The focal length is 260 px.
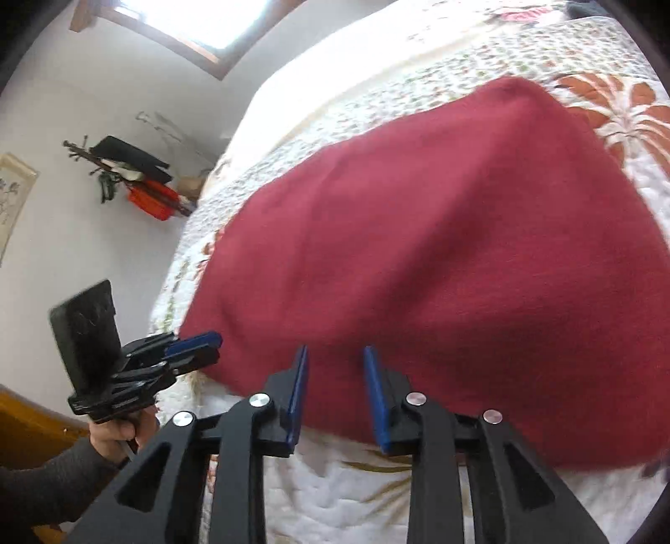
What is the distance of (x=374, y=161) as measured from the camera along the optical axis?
175 mm

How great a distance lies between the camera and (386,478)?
4.08 inches

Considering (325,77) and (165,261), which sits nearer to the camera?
(325,77)

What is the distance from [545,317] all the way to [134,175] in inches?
86.93

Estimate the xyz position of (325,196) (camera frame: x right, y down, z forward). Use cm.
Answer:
(-0.9, -7.1, 19.6)

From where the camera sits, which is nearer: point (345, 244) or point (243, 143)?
point (345, 244)

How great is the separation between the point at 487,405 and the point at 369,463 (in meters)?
0.071

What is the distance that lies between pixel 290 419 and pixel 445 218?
0.107 m

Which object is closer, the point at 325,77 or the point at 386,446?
the point at 386,446

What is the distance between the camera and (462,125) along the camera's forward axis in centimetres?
12.7

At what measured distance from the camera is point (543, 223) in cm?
8.1

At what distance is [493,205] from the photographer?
9.9 centimetres

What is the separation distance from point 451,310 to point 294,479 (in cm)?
14.5

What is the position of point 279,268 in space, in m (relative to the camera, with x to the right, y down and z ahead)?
(-0.044, -0.014, 0.196)

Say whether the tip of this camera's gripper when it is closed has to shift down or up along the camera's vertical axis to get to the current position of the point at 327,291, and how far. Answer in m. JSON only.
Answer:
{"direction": "up", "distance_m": 0.033}

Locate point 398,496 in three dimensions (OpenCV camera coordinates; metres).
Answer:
(0.031, 0.106, 0.094)

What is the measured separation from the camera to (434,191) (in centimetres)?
12.3

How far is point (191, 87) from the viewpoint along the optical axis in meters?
1.424

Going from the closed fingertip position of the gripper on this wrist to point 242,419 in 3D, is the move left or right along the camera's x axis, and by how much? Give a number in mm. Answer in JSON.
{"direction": "left", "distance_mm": 28}

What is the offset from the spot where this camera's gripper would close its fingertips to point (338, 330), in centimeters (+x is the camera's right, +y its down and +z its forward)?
(0.0, -1.2, 0.6)

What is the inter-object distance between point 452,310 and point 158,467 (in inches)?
4.59

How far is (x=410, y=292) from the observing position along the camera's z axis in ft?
0.382

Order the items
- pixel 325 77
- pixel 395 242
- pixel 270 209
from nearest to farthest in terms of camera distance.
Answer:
1. pixel 395 242
2. pixel 270 209
3. pixel 325 77

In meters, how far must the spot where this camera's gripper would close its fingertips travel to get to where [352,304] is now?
0.028

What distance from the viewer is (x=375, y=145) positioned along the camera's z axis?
18.5 centimetres

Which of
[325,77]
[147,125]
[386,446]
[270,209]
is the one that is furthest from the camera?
[147,125]

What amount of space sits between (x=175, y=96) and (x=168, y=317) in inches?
88.90
